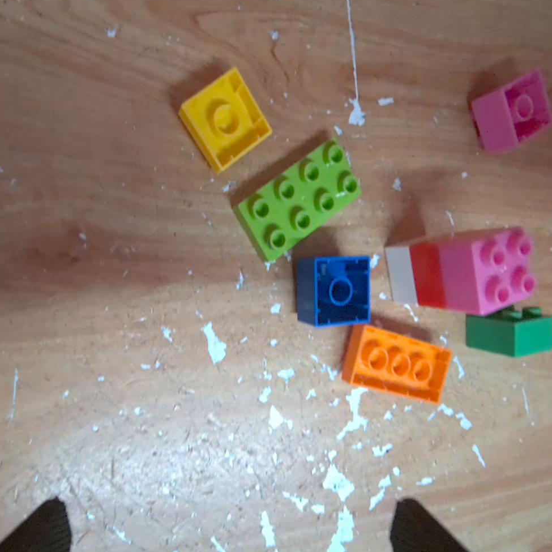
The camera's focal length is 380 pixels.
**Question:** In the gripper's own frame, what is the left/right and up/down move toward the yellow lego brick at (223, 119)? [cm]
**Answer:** 0.2 to the left and 7.9 up

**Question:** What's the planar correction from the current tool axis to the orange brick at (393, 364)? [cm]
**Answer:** 9.6 to the right and 4.2 down

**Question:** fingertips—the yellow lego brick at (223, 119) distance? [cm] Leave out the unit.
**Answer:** 15.6

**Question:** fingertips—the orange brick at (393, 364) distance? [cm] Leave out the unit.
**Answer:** 15.9

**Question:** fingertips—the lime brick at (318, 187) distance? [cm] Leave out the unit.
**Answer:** 15.2

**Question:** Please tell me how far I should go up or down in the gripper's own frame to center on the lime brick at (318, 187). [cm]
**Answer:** 4.9 up

